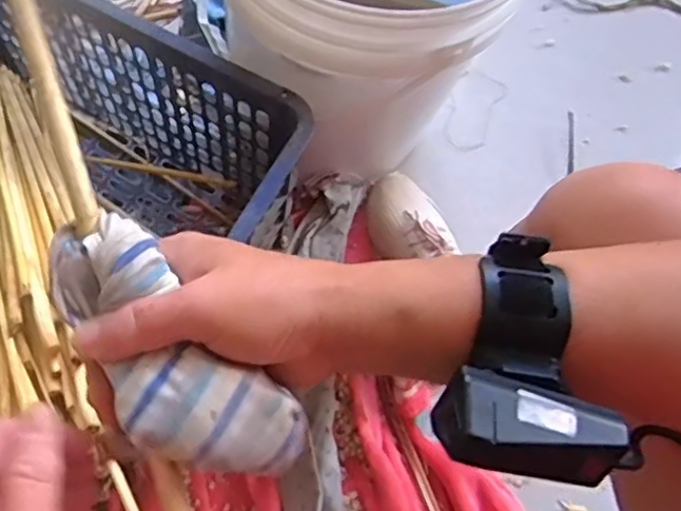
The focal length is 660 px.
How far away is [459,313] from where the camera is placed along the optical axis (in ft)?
0.964

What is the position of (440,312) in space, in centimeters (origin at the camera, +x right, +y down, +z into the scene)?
(4.0, 2.2, 29.4)

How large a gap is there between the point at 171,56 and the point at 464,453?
447mm

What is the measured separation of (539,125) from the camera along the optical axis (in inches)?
37.30

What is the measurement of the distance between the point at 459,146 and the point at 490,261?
2.076 ft

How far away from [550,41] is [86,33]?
67.4 centimetres

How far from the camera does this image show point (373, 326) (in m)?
0.295

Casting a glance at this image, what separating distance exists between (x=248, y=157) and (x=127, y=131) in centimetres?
20.4

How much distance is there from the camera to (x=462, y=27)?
1.765 feet

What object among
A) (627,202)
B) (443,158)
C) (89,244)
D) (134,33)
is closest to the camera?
(89,244)

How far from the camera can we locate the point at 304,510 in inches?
28.49

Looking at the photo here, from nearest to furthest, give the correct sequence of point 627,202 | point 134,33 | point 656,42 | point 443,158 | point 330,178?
point 627,202 < point 134,33 < point 330,178 < point 443,158 < point 656,42

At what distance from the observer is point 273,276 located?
0.944 ft

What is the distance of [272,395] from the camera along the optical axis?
11.49 inches

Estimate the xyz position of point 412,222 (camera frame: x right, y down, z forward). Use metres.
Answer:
(0.080, -0.041, 0.788)

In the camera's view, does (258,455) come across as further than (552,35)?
No

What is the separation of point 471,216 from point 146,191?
0.417 meters

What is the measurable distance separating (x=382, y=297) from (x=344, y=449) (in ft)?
1.655

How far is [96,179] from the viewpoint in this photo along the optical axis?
2.625 feet

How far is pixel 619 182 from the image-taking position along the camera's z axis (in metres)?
0.379

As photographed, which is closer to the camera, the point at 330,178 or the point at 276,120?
the point at 276,120

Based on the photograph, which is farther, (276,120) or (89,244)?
(276,120)

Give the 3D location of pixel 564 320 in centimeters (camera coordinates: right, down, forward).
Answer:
(9.1, 2.5, 30.0)
